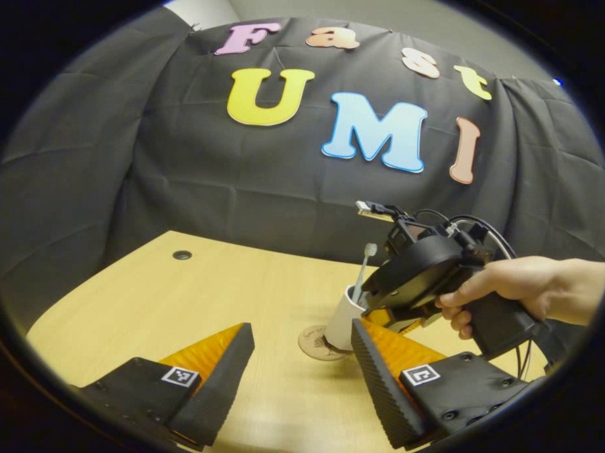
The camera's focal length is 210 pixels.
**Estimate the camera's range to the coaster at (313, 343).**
From where the picture was taken, the coaster at (313, 343) is about 13.4 inches away.

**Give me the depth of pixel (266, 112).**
From the look of it, pixel (266, 112) is 28.8 inches from the camera.

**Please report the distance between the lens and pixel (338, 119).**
The distance from the camera to pixel (338, 119) is 28.4 inches.

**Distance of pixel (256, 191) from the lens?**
Pixel (256, 191) is at a depth of 31.6 inches.

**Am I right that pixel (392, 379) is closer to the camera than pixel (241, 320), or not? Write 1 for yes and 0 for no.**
1

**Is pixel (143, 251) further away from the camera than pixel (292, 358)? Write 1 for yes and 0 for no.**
1

